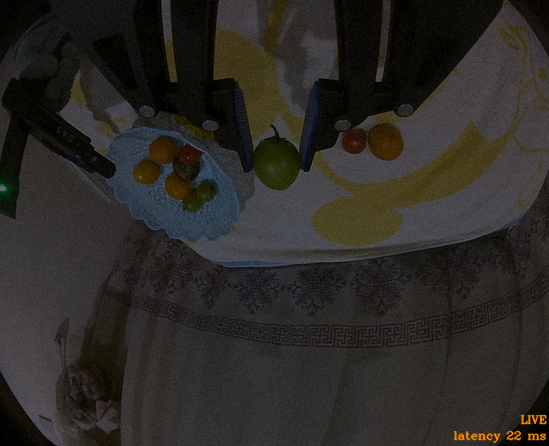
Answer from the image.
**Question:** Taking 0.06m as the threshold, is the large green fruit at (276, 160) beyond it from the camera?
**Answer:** Yes.

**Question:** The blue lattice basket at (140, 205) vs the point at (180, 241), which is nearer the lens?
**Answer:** Looks like the blue lattice basket at (140, 205).

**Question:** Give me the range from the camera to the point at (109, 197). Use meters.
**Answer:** Roughly 0.809m from the viewpoint.

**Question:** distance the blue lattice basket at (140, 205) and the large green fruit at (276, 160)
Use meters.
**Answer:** About 0.303m.

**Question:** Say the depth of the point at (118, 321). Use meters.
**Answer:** About 0.660m.

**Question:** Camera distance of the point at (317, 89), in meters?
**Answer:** Around 0.063m.

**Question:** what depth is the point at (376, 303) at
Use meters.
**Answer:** 0.387m, roughly.

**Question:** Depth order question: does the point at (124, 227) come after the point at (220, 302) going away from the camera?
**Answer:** Yes.

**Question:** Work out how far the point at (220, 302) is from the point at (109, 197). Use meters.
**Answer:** I get 0.807m.

